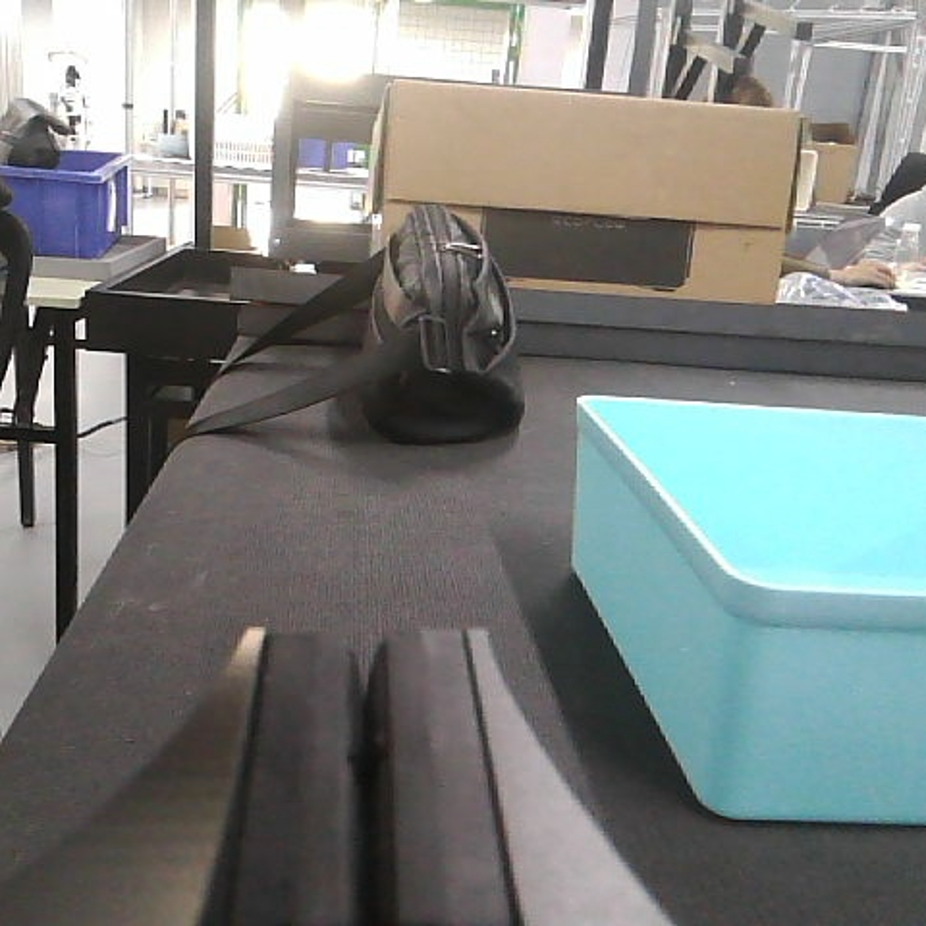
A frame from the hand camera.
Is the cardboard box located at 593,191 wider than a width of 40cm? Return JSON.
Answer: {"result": false}
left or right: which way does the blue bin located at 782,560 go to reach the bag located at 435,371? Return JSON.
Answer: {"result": "left"}
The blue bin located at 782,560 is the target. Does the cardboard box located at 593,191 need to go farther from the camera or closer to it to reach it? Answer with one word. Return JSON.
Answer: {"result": "closer"}
